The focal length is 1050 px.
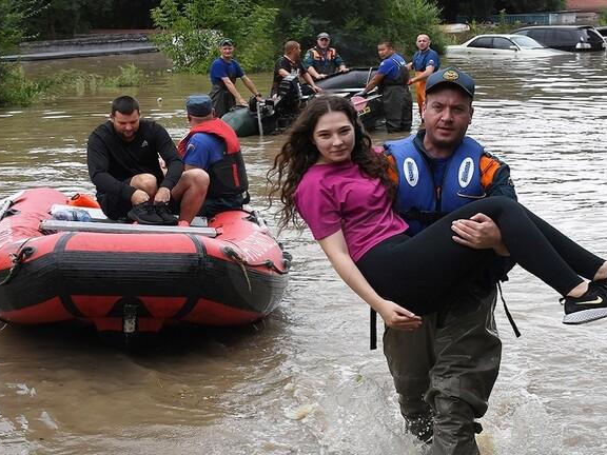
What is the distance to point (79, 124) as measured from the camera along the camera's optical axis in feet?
60.5

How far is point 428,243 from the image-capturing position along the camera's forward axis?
384cm

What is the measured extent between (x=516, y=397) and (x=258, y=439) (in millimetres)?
1493

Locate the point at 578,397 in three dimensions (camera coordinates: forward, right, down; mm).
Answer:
(5806, 1515, 939)

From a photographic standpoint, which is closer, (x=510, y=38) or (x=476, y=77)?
(x=476, y=77)

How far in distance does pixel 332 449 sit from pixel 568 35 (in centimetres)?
3421

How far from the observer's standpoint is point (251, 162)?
46.7 ft

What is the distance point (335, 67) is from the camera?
18.3m

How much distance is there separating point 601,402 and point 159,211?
3240 millimetres

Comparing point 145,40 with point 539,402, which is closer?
point 539,402

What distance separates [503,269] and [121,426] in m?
2.40

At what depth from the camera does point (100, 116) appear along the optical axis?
1962cm

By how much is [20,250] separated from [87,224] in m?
0.74

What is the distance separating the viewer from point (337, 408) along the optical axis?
226 inches

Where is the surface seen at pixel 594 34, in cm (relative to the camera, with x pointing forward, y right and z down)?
(3702, 1025, -680)

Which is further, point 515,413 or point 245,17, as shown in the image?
point 245,17

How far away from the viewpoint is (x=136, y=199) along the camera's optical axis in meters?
7.20

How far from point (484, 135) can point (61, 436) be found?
465 inches

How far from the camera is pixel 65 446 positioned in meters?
5.25

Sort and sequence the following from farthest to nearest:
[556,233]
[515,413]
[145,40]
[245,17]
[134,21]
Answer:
1. [134,21]
2. [145,40]
3. [245,17]
4. [515,413]
5. [556,233]

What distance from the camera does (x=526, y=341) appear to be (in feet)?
22.4

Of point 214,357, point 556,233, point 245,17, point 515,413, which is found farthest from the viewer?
point 245,17

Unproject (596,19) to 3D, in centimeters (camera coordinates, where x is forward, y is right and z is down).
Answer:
(6574, 1834, -1300)
